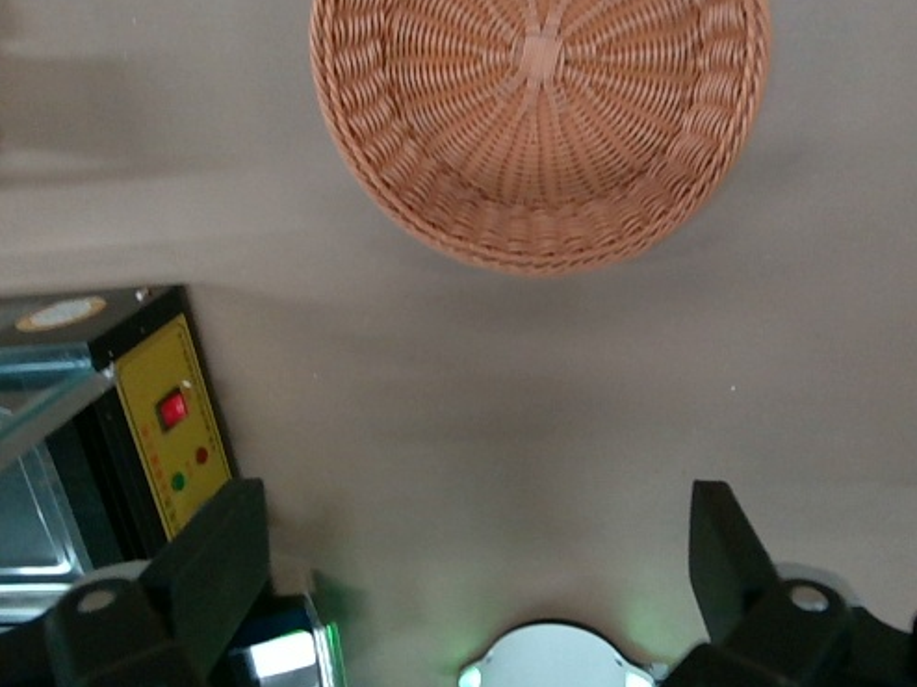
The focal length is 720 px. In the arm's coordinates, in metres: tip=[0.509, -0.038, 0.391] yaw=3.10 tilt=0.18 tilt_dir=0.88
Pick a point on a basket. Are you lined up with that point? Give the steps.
Basket: at (539, 19)
Going straight down, the gripper lands at: (574, 173)
Offset right in the picture ≈ -0.024 m
Offset up in the picture ≈ 0.106 m
Picture right, in the arm's axes = (cos(yaw), sin(yaw)) = (cos(3.10), sin(3.10)) = (-0.999, 0.042)
Picture up, in the arm's axes = (-sin(yaw), cos(yaw)) = (-0.042, -0.999)
Move = offset right × picture right + offset up × picture up = -0.024 × (-0.999, 0.042) + 0.106 × (-0.042, -0.999) = (0.020, -0.107) m
Target = tip + move = (0.509, -0.038) + (0.020, -0.107) = (0.529, -0.145) m
Length of the move = √(0.020² + (-0.107)²) = 0.109 m
Lined up (within 0.02 m)? 0.109 ≥ 0.02, so no
